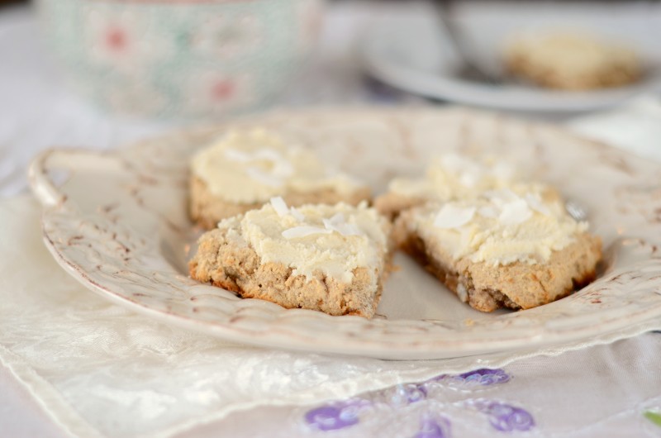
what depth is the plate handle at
15.3 inches

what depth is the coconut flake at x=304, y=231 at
13.8 inches

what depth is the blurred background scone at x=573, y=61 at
22.1 inches

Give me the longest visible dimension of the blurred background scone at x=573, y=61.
2.9 inches

